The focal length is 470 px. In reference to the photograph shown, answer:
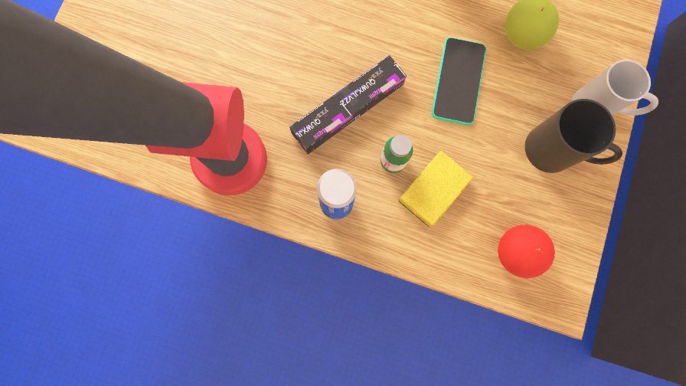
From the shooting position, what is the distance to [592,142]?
27.96 inches

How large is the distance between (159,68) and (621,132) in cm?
77.8

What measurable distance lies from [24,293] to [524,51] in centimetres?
139.6

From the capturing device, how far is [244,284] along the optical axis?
1.309m

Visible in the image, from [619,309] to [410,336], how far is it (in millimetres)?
556

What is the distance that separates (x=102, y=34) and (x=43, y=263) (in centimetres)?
82.3

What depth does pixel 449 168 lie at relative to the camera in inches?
28.88

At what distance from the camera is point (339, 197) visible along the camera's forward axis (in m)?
0.612

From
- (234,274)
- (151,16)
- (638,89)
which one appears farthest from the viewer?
(234,274)

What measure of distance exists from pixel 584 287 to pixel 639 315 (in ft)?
1.867

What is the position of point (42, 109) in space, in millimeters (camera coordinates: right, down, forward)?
(-153, -42, 238)

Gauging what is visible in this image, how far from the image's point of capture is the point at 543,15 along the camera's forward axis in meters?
0.727

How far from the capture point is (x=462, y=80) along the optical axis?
2.551 ft

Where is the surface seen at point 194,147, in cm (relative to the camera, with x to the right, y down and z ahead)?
(-17.0, -5.2, 53.1)

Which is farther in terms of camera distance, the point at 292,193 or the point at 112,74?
the point at 292,193

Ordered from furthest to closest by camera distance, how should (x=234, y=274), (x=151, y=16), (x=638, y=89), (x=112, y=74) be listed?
(x=234, y=274) > (x=151, y=16) > (x=638, y=89) > (x=112, y=74)

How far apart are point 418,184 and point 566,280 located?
27.7 centimetres

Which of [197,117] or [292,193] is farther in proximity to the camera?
[292,193]

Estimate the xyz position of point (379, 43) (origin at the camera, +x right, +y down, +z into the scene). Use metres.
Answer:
(0.062, -0.256, 0.795)

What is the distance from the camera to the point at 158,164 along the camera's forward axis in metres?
0.752

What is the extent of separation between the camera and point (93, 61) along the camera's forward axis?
0.271 m

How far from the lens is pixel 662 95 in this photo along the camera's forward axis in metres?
1.369

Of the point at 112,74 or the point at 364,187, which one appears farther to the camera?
the point at 364,187
